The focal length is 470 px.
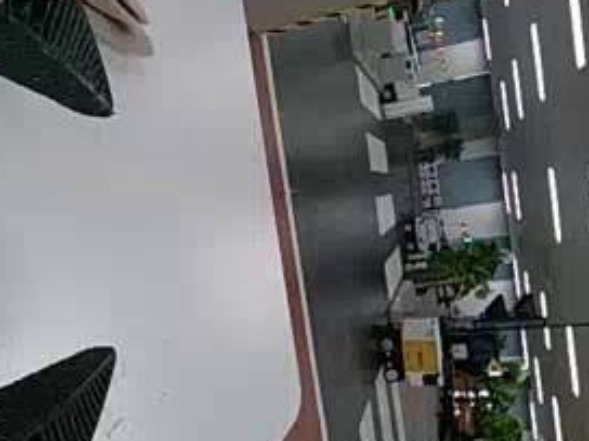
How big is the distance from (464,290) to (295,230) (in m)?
6.201

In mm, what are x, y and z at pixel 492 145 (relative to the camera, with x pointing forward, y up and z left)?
(10290, 1639, -4357)

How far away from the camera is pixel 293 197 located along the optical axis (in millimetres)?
3377

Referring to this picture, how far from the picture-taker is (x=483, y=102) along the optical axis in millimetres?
10100

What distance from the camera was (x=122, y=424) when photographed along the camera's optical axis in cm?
29.1

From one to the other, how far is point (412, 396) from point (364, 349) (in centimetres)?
281.1

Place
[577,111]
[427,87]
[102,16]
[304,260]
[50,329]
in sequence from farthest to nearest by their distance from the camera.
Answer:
[427,87]
[577,111]
[304,260]
[102,16]
[50,329]

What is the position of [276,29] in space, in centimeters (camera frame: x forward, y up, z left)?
(285.6, 115.7, 11.0)

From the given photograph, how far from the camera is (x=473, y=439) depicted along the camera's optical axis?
940.8 centimetres

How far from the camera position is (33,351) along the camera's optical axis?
241 millimetres

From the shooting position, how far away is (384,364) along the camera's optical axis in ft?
18.500

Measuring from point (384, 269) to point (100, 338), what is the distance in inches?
256.79

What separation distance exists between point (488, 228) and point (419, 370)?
6298 mm

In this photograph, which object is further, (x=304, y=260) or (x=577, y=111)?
(x=577, y=111)

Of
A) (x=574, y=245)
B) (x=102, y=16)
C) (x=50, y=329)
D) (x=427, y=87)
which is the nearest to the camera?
(x=50, y=329)

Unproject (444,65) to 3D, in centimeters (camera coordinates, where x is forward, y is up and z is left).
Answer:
(989.6, 325.8, -317.1)

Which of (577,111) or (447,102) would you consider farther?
(447,102)

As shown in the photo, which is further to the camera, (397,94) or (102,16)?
(397,94)

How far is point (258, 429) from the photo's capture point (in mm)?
467

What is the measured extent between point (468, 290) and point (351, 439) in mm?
5347

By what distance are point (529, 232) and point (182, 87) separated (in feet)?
33.494

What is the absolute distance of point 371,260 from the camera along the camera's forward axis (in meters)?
5.785

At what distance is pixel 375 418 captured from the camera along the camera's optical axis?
4.810 metres
